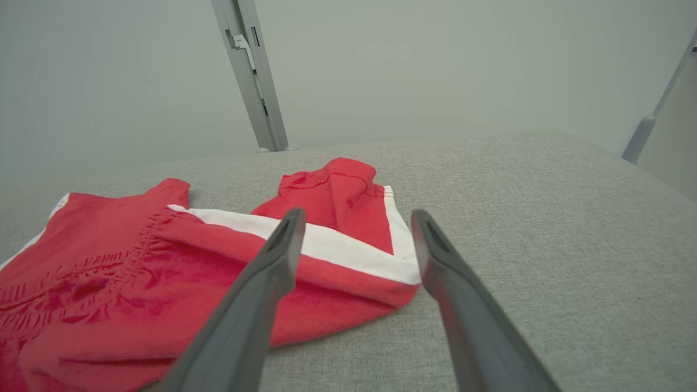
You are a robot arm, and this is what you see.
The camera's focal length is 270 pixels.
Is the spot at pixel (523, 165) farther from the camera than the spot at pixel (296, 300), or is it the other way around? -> the spot at pixel (523, 165)
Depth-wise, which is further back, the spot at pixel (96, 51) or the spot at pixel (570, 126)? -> the spot at pixel (570, 126)
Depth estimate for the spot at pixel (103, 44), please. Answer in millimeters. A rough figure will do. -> 528 mm
